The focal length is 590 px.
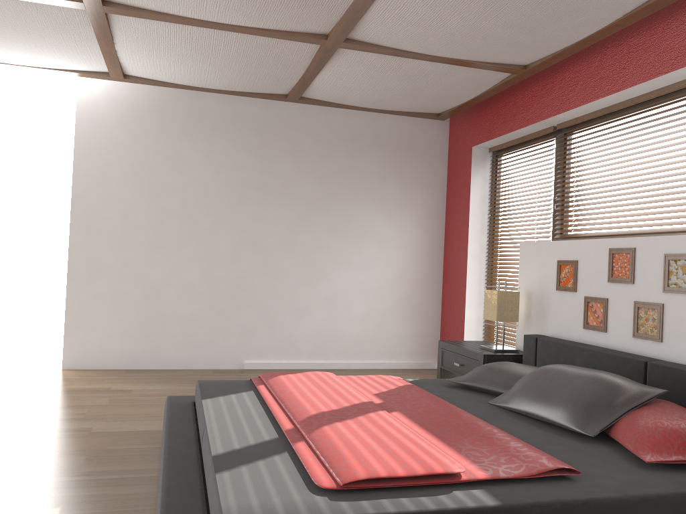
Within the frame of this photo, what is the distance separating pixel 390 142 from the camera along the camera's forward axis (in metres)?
5.71

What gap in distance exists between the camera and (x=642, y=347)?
3198 mm

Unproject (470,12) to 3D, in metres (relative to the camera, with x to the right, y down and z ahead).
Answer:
(0.67, -1.28, 3.11)

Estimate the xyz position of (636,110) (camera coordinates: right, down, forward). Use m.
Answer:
(1.86, -0.93, 3.76)

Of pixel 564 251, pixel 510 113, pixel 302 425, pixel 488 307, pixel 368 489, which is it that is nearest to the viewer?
pixel 368 489

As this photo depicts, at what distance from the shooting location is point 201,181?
17.2ft

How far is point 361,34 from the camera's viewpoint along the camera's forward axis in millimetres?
3617

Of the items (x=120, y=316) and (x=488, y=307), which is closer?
(x=488, y=307)

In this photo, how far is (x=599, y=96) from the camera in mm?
3776

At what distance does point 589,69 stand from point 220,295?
3417 millimetres

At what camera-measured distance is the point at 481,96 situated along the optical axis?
15.4 ft

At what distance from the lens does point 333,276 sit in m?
5.55

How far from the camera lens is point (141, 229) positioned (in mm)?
5093

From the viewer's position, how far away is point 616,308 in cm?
340

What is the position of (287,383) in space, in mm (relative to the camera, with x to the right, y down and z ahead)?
(-280, 636, 2975)

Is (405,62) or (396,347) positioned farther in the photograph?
(396,347)

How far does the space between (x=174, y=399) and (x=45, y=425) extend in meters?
0.75

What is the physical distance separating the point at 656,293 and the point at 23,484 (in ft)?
10.3

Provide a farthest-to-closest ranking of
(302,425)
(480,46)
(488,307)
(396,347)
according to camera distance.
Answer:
(396,347) → (488,307) → (480,46) → (302,425)

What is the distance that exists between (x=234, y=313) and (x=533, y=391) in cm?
316

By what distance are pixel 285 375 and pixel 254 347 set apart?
221 cm

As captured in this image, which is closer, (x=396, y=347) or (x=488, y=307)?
(x=488, y=307)

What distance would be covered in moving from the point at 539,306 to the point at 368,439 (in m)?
2.40
